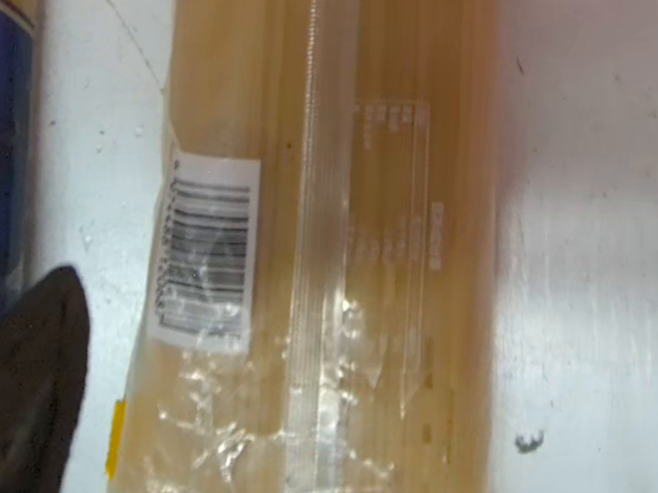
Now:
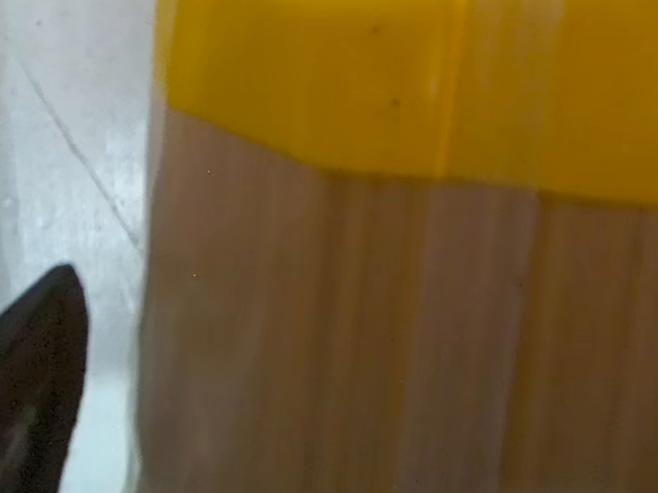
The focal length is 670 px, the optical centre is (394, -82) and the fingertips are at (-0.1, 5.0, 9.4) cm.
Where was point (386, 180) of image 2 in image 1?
out of view
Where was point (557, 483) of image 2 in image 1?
[390, 95]
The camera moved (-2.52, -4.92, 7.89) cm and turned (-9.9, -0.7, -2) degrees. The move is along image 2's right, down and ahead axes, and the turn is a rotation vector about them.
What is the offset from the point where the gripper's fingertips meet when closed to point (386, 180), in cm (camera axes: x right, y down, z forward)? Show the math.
Same point in image 1: out of view, so can't triangulate
Estimated depth ≈ 7.2 cm
Right of the camera ≈ -0.1 cm
Down from the camera ≈ 2.6 cm
From the fingertips = (right, down, depth) - fingertips = (-0.1, 2.6, 7.2) - (-0.1, 5.0, 9.4) = (0.0, -2.4, -2.2) cm
If I closed now, would that point be between the fingertips? no
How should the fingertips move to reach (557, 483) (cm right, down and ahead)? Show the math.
Same point in image 1: (390, 95)
Lens distortion: small
Corrected for the turn = (390, 95) rotated by (9.9, 0.7, 2) degrees = (394, -25)
Parallax in y = -25 - 483 = -508 px
Pixels from centre = -25 - (-82) = 57 px
Depth = (focal length × move down - pixels from centre × move ahead) / parallax = (670 × (-4.92) - 57 × 7.89) / (-508) = (-3296.4 - 449.73) / (-508) = -3746.13 / (-508) = 7.4 cm
Right of the camera ≈ 1.8 cm
Down from the camera ≈ 5.8 cm
From the fingertips = (right, down, depth) - fingertips = (1.8, 5.8, 7.4) - (-0.1, 5.0, 9.4) = (1.9, 0.8, -2.0) cm
If I closed now, would that point be between the fingertips? yes
